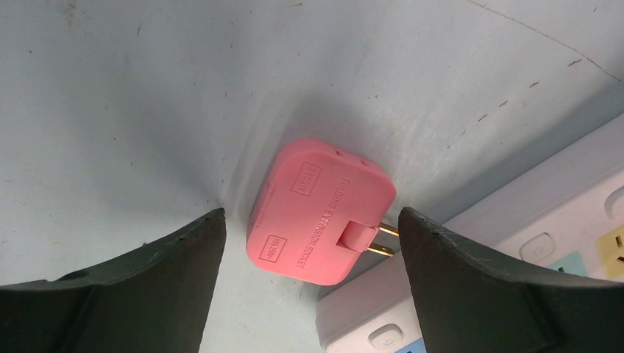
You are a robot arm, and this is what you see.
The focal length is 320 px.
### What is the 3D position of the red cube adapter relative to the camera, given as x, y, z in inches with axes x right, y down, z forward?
(0.2, 0.3, 5.3)

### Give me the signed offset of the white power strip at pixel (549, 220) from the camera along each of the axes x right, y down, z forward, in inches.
(4.2, 0.8, 5.5)

